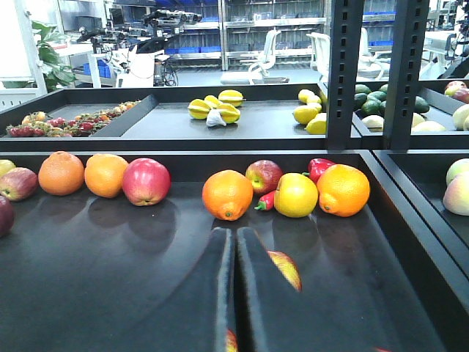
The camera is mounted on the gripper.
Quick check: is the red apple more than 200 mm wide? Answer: nope
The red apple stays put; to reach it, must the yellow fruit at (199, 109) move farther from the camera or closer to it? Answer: closer
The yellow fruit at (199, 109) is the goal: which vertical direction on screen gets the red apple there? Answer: up
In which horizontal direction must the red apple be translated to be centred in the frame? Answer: right
